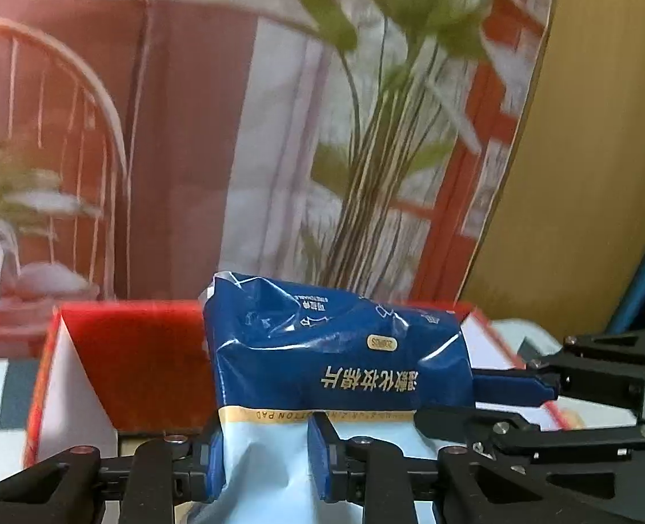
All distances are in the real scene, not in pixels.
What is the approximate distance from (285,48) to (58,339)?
34.2 cm

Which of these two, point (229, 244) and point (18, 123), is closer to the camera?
point (18, 123)

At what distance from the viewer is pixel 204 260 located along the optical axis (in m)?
0.481

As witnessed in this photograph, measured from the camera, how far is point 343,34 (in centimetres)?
40.3

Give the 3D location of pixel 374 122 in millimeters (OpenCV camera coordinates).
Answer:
(61, -159, 468)

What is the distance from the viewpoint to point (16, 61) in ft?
0.949

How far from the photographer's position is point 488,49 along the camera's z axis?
459 mm

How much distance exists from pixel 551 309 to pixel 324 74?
50.7cm

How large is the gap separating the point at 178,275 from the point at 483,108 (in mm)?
435

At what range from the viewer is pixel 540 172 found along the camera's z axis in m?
0.565

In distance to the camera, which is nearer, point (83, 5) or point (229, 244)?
point (83, 5)

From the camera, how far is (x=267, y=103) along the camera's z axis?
1.373 feet

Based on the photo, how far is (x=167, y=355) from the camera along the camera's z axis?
244mm

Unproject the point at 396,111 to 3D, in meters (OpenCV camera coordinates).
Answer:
(0.088, -0.175, 0.469)

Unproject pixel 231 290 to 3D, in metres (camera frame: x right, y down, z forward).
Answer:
(-0.033, 0.010, 0.153)

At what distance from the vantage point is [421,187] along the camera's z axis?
0.533m

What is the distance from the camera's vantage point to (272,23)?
37.5 centimetres

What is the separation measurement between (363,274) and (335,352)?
0.424m

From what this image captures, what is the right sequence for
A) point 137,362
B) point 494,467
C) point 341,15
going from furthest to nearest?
point 341,15 > point 137,362 > point 494,467

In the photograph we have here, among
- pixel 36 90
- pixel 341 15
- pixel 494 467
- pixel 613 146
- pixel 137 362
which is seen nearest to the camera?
pixel 494 467

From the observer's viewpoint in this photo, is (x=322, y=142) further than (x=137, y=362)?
Yes

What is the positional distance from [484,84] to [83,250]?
51.6 cm

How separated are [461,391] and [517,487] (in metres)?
0.097
